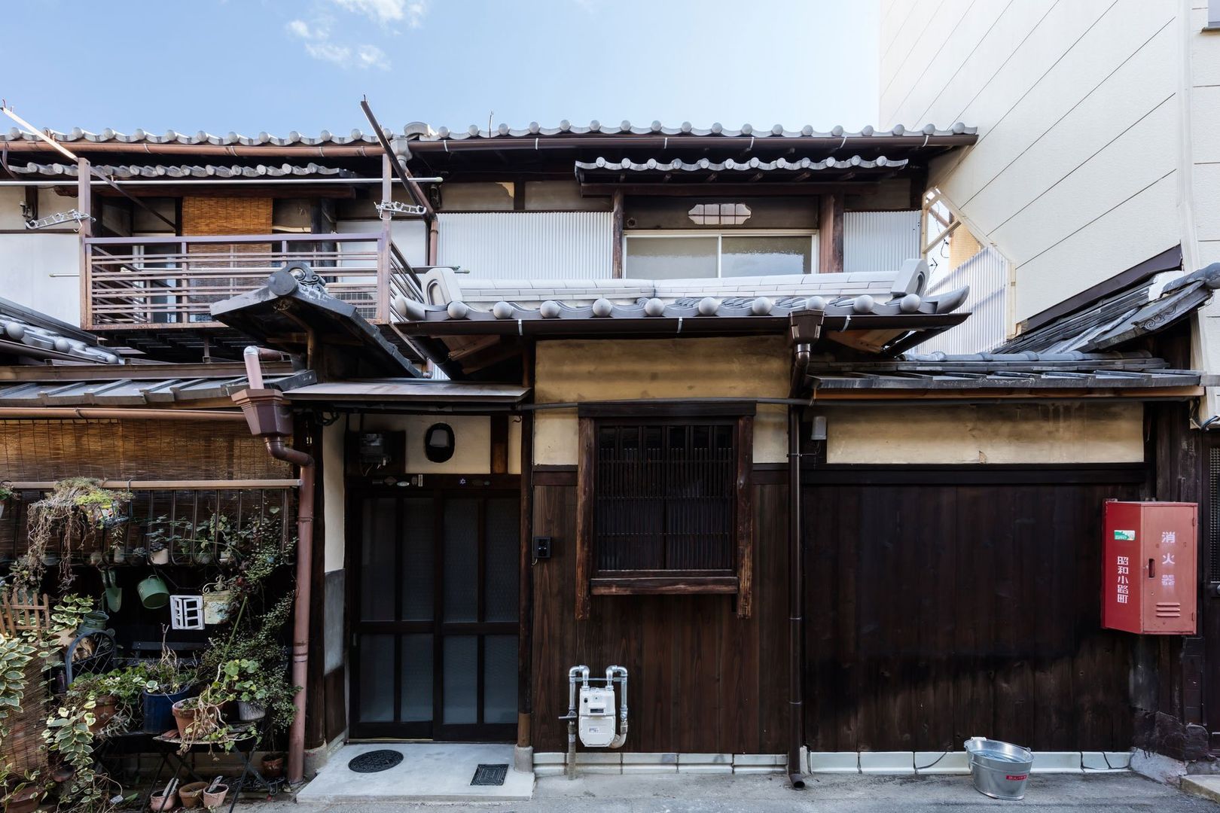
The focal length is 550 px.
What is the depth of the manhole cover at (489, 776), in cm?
534.4
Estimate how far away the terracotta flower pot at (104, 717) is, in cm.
473.0
